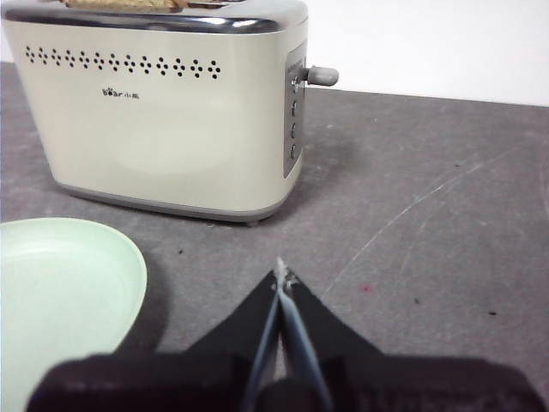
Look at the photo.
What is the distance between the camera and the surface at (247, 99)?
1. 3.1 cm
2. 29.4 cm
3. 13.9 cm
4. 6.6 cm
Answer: 2
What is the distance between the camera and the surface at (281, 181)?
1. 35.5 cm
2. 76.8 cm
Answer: 1
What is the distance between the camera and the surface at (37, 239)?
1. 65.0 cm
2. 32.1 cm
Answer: 2
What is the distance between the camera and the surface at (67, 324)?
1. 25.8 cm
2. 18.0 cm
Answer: 1
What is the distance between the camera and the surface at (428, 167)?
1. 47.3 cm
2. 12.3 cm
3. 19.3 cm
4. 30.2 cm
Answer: 1
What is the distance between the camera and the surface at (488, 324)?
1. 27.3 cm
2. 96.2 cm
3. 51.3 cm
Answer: 1
